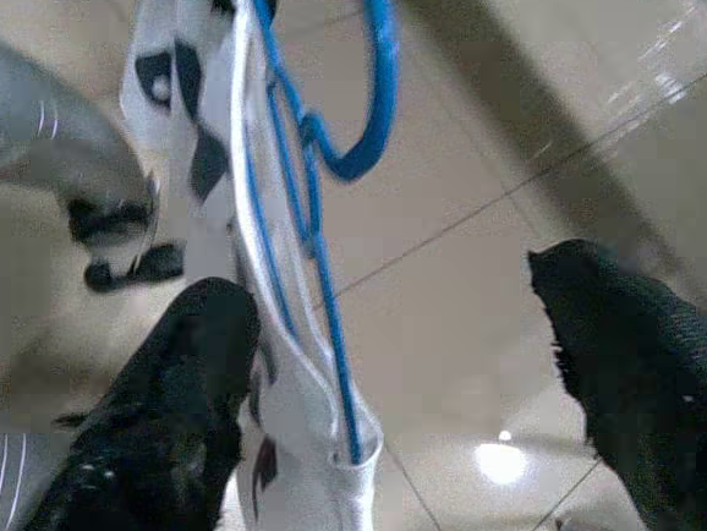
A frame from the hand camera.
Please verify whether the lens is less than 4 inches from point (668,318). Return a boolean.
true

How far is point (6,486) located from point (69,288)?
25.2 inches

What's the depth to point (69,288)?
34.7 inches

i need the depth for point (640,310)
2.7 inches

